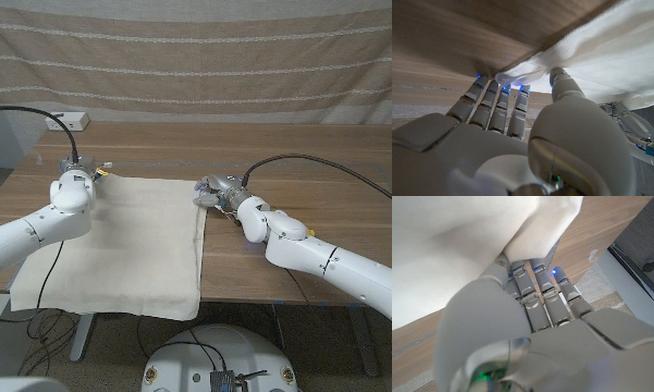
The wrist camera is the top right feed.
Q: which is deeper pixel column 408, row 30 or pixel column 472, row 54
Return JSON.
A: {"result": "pixel column 472, row 54"}
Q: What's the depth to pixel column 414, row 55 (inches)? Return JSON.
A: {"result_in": 4.4}
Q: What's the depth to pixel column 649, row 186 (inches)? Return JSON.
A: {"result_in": 54.5}
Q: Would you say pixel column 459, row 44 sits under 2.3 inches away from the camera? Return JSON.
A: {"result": false}
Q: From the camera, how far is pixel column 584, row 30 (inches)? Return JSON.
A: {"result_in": 3.9}
